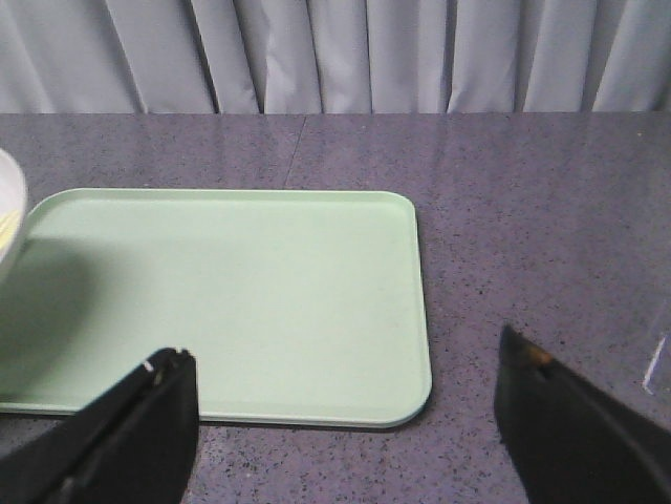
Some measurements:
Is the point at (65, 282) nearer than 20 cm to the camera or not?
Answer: No.
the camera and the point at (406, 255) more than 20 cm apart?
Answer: Yes.
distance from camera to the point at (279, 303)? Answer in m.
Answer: About 0.411 m.
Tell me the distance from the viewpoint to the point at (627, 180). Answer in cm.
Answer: About 54.8 cm.
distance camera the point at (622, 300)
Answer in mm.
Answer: About 404 mm.
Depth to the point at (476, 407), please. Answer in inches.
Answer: About 13.0 in.
